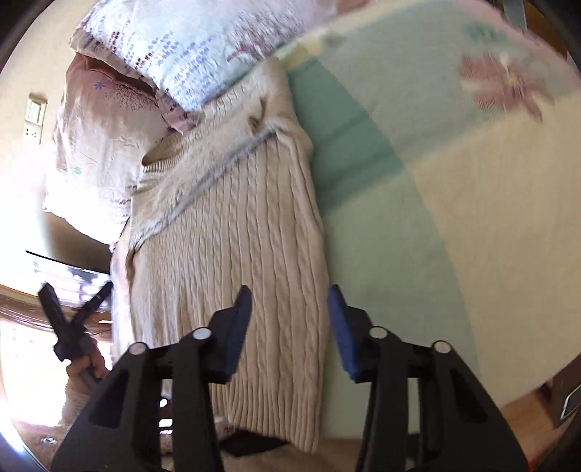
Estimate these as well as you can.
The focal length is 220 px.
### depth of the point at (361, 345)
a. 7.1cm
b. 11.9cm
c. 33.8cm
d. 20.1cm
a

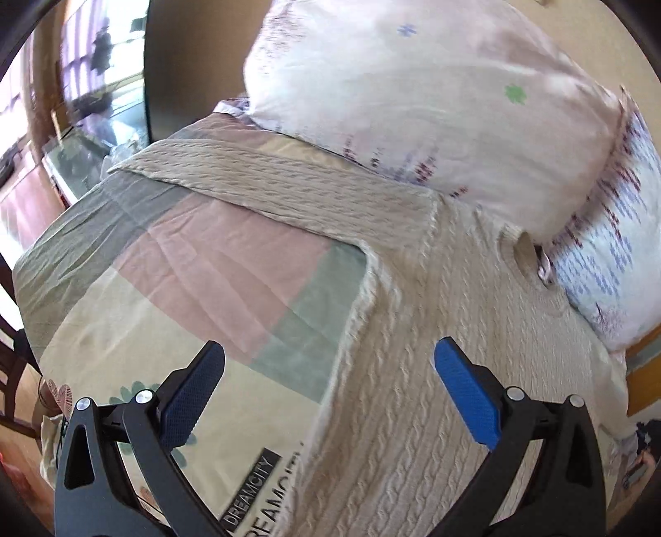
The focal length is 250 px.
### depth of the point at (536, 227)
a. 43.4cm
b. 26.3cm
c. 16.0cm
b

